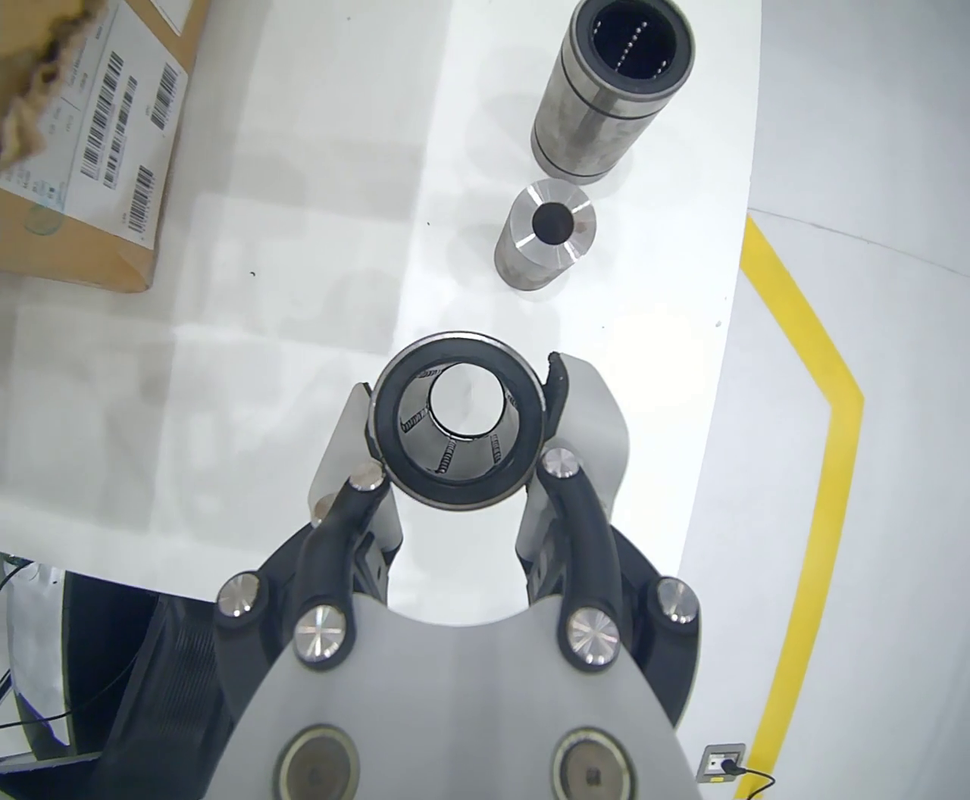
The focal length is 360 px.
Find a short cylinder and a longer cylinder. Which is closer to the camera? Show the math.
Short cylinder: pixel (546, 238), depth ~ 15.4 cm
Longer cylinder: pixel (611, 89), depth ~ 12.9 cm
Depths: 12.9 < 15.4
Closer to the camera: longer cylinder
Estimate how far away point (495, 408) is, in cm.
20.3
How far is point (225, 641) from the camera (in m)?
0.063
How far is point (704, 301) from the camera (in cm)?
20.4
